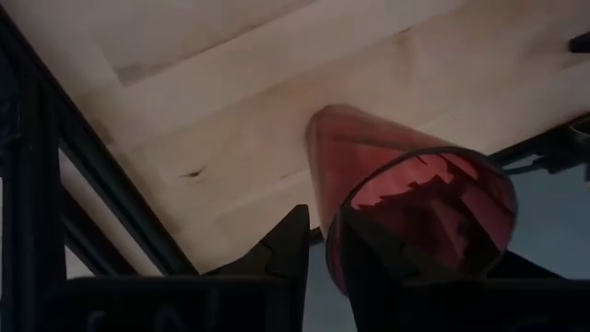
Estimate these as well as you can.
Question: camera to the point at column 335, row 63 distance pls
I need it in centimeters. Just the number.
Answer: 26.5

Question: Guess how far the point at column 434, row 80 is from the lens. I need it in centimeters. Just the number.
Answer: 28.4

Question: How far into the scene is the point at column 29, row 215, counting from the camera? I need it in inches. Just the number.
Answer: 6.8

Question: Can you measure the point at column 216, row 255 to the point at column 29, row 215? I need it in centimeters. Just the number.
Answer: 18.9

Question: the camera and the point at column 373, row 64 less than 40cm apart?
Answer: yes

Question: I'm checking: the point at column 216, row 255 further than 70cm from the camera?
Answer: no

